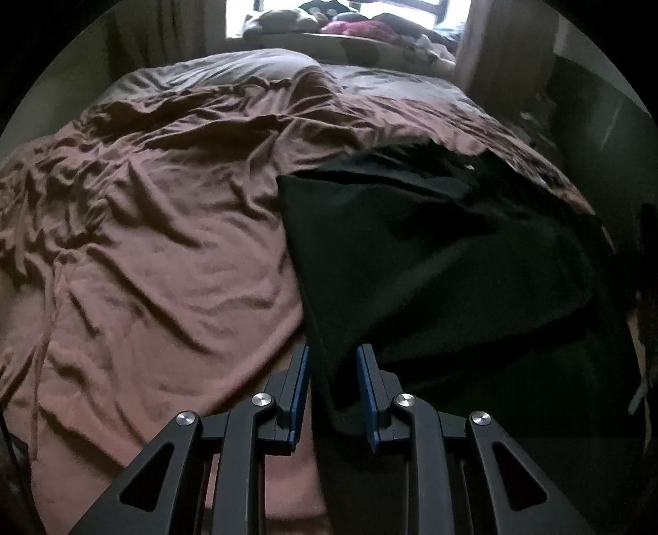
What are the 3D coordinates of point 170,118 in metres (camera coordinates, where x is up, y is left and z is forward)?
(0.363, 0.350, 0.380)

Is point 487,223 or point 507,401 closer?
point 507,401

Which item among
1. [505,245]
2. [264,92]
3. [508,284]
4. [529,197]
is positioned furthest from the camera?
[264,92]

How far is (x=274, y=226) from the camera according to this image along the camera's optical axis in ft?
0.848

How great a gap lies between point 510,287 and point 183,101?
0.688 metres

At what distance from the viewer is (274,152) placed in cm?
31.0

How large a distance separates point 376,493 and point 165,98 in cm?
76.0

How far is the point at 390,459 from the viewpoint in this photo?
0.127 m

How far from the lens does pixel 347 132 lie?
0.332 m

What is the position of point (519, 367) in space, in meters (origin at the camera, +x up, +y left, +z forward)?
(-0.074, -0.171, 0.173)

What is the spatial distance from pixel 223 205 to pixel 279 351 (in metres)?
0.189

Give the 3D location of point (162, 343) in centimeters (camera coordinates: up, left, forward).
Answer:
(-4.8, 13.9, 17.2)

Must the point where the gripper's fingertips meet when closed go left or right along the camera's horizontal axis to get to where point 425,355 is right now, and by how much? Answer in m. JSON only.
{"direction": "right", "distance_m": 0.072}

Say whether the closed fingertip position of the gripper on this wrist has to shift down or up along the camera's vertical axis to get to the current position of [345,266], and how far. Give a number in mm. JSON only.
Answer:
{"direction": "up", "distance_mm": 51}

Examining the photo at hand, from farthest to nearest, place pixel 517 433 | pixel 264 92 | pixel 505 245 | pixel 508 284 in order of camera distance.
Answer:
pixel 264 92 → pixel 505 245 → pixel 508 284 → pixel 517 433

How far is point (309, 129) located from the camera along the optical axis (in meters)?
0.337

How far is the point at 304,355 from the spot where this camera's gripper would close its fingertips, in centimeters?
2.1

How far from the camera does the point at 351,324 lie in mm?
188

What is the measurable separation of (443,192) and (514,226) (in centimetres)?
12.6

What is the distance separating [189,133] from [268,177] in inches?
6.86

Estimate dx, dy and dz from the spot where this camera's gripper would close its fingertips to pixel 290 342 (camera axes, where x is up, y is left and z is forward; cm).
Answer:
(-0.9, 3.0, 5.7)

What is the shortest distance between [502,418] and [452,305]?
110 millimetres

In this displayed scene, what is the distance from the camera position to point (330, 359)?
0.169 metres

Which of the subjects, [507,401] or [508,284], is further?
[508,284]

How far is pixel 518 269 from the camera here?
243mm

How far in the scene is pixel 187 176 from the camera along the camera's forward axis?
0.920 feet

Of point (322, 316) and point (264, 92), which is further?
point (264, 92)
